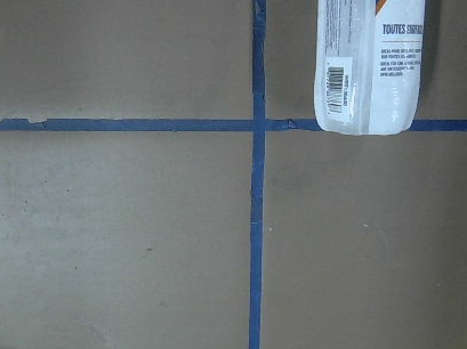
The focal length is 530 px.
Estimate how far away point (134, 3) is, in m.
0.415
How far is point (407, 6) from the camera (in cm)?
35.0
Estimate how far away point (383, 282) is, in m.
0.471
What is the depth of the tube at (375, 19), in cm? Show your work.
Actual size ≈ 7.2 cm
Edges: (317, 17), (423, 21)
Size in the image = √((423 − 317)² + (21 − 17)²) = 106 px
Depth = focal length × actual size ÷ size in the image = 530 × 7.2 ÷ 106 = 36.0 cm
